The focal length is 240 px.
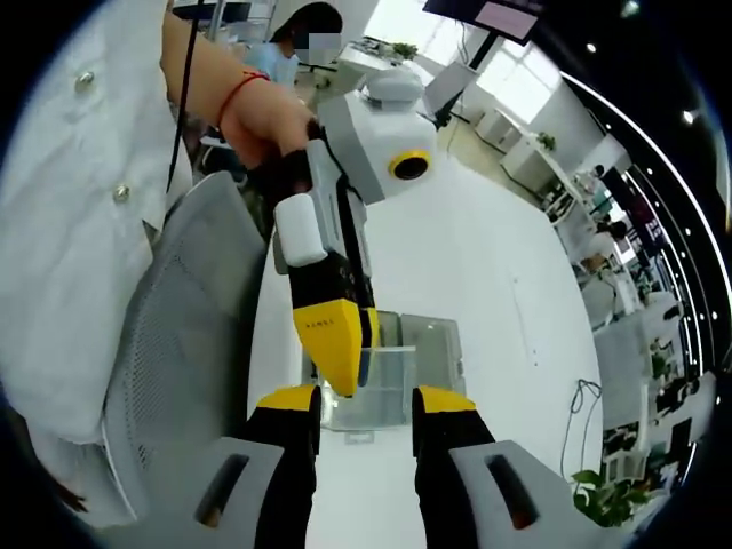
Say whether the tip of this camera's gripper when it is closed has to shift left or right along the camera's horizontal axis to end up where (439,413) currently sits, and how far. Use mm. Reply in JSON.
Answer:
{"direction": "right", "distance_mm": 23}

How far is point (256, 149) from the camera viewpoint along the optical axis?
142 mm

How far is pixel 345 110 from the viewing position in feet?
0.367

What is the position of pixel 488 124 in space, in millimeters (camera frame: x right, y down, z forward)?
(2293, -2922, 3420)

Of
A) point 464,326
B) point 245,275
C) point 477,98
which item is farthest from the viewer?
point 477,98

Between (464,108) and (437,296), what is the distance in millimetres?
5054

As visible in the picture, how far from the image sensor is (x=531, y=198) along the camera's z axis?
313.3 cm

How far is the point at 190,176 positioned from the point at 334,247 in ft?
0.728

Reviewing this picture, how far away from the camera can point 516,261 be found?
0.612 metres

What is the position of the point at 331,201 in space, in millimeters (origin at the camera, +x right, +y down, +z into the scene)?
(-18, -40, 117)

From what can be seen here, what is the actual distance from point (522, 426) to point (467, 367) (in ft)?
0.698

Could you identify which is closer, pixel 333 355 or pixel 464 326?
pixel 333 355

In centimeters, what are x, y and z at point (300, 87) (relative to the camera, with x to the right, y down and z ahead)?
(-84.6, -245.3, 227.9)

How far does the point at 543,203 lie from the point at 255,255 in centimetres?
439.8

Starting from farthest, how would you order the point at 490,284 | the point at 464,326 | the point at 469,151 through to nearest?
the point at 469,151 → the point at 490,284 → the point at 464,326

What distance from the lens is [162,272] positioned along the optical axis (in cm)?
17.3

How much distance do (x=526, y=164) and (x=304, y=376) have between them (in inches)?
160.00

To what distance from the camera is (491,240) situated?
23.81 inches

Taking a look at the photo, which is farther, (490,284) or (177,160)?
(490,284)

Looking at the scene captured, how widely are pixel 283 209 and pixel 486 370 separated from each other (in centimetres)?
44.5

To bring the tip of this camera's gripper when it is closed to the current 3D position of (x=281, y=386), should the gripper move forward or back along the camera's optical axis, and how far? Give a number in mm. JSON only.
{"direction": "forward", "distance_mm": 152}

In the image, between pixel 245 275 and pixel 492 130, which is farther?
pixel 492 130

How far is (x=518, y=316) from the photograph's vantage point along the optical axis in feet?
1.655

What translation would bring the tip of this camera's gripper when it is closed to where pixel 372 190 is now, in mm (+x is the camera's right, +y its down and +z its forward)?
(0, -124, 34)

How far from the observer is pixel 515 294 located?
21.12 inches

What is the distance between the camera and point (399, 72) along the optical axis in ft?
0.354

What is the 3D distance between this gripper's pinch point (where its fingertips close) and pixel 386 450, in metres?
0.233
